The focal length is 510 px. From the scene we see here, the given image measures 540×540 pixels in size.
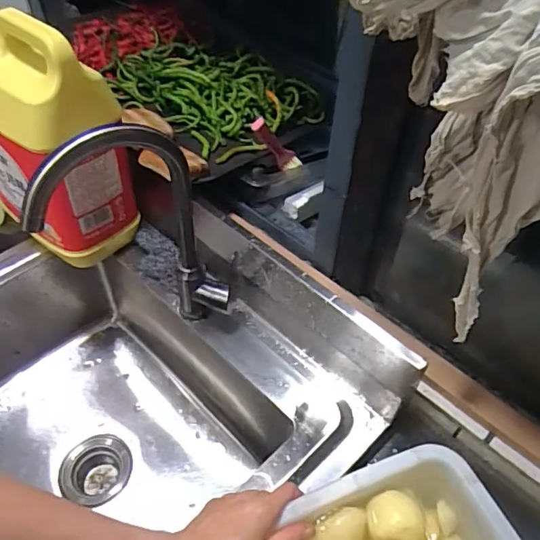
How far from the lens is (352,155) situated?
62.7 centimetres

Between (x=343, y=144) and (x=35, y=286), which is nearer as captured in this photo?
(x=343, y=144)

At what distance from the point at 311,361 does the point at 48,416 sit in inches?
19.61

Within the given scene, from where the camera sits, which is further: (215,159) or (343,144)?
(215,159)

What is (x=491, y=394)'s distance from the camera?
65.2 centimetres

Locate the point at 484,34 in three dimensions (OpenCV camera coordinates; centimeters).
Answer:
(15.6, -17.1, 37.4)

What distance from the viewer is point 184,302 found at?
2.470 ft

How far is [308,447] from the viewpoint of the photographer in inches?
25.11

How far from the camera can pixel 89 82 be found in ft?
2.092

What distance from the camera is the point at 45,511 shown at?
374mm

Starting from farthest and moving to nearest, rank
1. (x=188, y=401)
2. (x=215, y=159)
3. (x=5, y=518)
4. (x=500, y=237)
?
(x=188, y=401) > (x=215, y=159) > (x=500, y=237) > (x=5, y=518)

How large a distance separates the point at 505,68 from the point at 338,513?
40.5 cm

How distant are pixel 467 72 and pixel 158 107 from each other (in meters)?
0.579

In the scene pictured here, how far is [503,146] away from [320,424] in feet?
1.318

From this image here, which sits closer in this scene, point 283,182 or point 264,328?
point 264,328

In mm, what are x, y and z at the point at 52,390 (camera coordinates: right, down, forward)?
(-394, 218, 931)

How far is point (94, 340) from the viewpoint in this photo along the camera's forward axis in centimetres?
99.2

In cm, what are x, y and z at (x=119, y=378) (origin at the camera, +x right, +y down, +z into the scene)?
(-27.7, 19.9, 94.6)

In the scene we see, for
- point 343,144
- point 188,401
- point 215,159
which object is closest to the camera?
point 343,144

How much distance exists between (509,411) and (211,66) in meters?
0.735

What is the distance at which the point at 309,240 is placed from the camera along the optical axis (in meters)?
0.815

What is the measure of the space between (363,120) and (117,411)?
2.158 feet

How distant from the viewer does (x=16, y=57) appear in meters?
0.651
